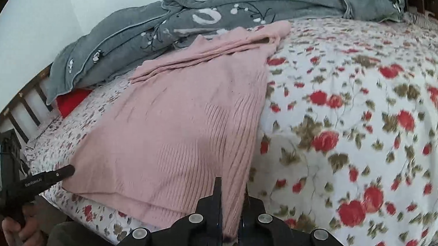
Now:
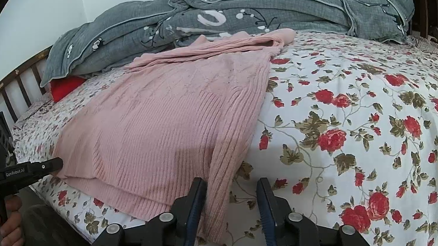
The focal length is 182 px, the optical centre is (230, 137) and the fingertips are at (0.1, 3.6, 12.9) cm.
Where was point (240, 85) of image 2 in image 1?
[241, 94]
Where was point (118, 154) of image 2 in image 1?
[135, 168]
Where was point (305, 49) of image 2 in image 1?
[301, 43]
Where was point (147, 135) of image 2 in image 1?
[161, 148]
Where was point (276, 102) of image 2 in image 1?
[273, 107]
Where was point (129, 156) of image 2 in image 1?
[146, 169]
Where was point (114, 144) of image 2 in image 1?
[131, 158]
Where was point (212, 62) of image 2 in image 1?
[213, 66]
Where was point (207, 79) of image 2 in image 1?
[210, 86]
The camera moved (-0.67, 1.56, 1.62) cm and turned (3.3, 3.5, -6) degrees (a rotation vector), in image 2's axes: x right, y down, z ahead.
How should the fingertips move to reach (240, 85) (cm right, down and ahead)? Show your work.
In image 1: (241, 94)
Lens distortion: small
Without the rotation = (241, 94) rotated by (-3.3, -3.5, 6) degrees = (234, 106)
Shift in y = 106 - 85 = 21 px
Pixels from centre = 106 - 137 = -31 px
Depth = (focal length × move down - pixels from centre × move ahead) / shift = (182 × 1.56 - (-31) × 1.62) / 21 = (283.92 - (-50.22)) / 21 = 334.14 / 21 = 15.9 cm
Right of the camera ≈ 0.9 cm
Down from the camera ≈ -4.7 cm
Offset = (right, down, depth) - fingertips = (0.9, -4.7, 15.9) - (0.1, 3.6, 12.9) = (0.8, -8.3, 3.0) cm
Would the fingertips close on that exact spot? no
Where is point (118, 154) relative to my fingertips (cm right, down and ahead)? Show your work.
In image 1: (135, 168)
Lens distortion: large, but it mostly cancels out here
Without the rotation = (135, 168) rotated by (-3.3, -3.5, 6) degrees = (116, 169)
Shift in y = 169 - 154 = 15 px
Pixels from centre = 169 - 137 = 32 px
Depth = (focal length × move down - pixels from centre × move ahead) / shift = (182 × 1.56 - 32 × 1.62) / 15 = (283.92 - 51.84) / 15 = 232.08 / 15 = 15.5 cm
Right of the camera ≈ -11.1 cm
Down from the camera ≈ 1.7 cm
Offset = (right, down, depth) - fingertips = (-11.1, 1.7, 15.5) - (0.1, 3.6, 12.9) = (-11.2, -1.9, 2.6) cm
Would the fingertips close on that exact spot? no
